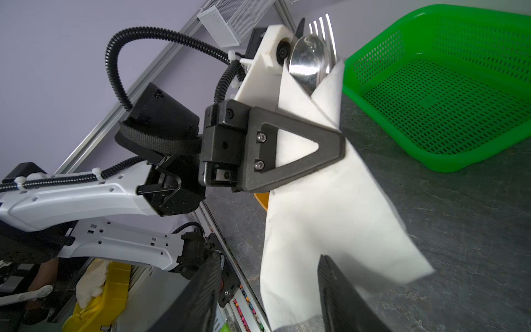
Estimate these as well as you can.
Question: Suppose the green basket located at column 402, row 144 gets bumped rightward in the photo. Does that move it toward the centre?
Answer: no

Question: Which side, left or right, should the arm veer to avoid clipping the green basket located at column 402, row 144?
Answer: left

